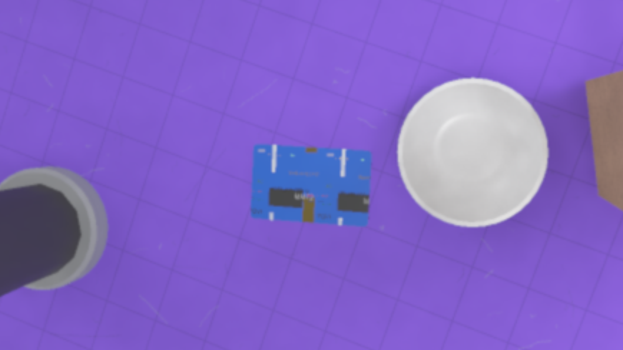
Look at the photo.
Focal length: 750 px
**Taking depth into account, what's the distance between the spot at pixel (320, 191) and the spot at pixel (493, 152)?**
about 12.4cm

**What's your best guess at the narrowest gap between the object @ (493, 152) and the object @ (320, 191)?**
about 2.9cm

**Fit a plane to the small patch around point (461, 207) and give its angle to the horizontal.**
about 46°

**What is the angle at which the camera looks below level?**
about 77°

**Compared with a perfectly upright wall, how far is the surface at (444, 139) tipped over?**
about 89°

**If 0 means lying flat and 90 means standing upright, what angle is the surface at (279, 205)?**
about 0°

